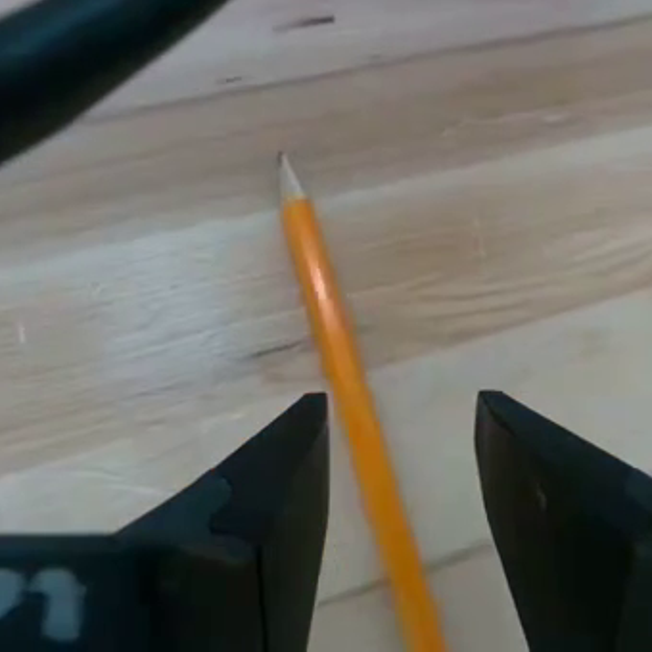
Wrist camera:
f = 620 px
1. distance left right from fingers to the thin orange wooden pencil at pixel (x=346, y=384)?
Something like 0.012 meters to the left.
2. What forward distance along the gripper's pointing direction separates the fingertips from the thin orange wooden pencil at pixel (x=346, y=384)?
Roughly 0.027 meters ahead of the tips.
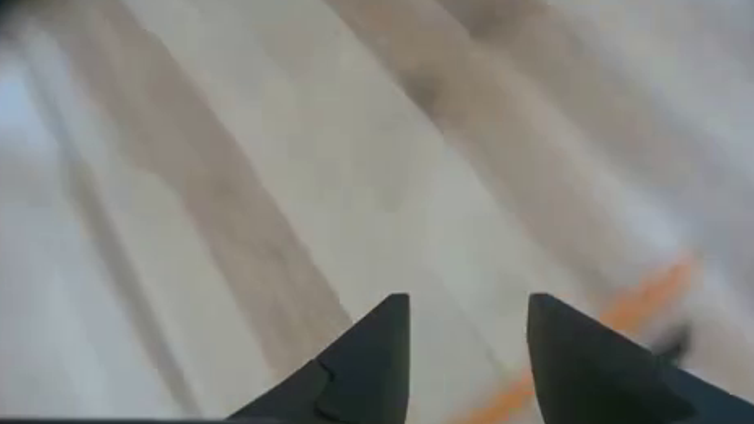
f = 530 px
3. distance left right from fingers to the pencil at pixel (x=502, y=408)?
Something like 0.024 meters to the right.
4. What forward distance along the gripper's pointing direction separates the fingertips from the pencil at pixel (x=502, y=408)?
Roughly 0.085 meters ahead of the tips.
